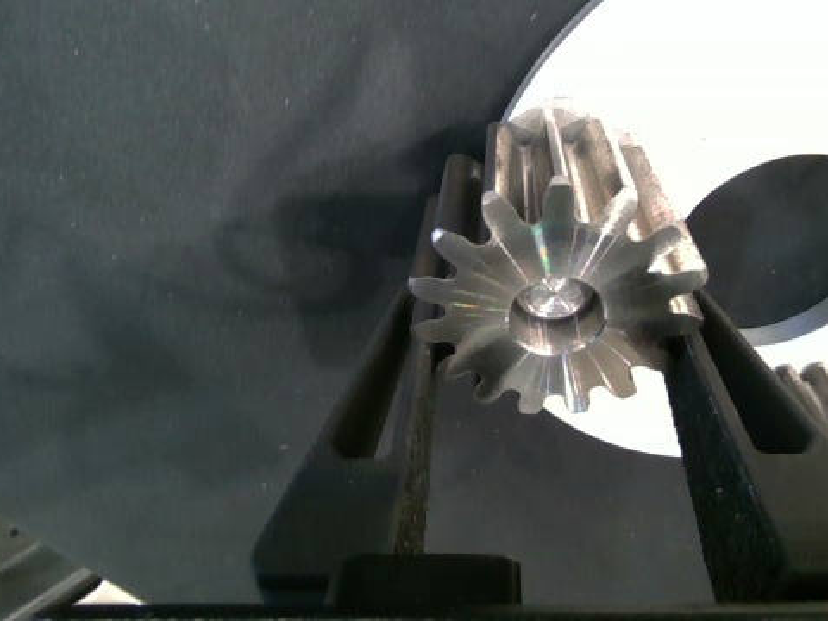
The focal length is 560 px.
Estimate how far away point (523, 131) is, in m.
0.107
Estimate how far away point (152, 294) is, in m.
0.145
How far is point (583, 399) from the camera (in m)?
0.107
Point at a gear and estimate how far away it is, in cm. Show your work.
Pixel: (563, 299)
Edges: (494, 398), (642, 151)
Size in the image = √((642 - 494)² + (398 - 151)²) = 288 px
Actual size ≈ 5.3 cm
Distance = focal length · actual size / size in the image = 560 · 5.3 / 288 = 10.3 cm
